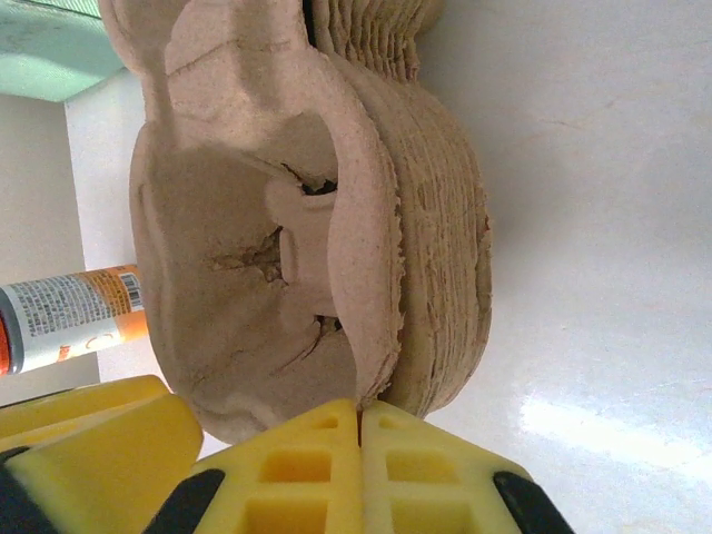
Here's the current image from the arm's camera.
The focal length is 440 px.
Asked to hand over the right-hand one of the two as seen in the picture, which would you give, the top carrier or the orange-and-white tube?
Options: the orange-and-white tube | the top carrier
the top carrier
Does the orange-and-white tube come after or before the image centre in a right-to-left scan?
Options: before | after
after
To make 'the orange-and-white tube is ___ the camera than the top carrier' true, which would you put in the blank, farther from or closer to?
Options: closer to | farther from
farther from
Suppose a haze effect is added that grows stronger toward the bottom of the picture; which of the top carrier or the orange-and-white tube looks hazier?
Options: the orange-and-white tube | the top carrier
the orange-and-white tube
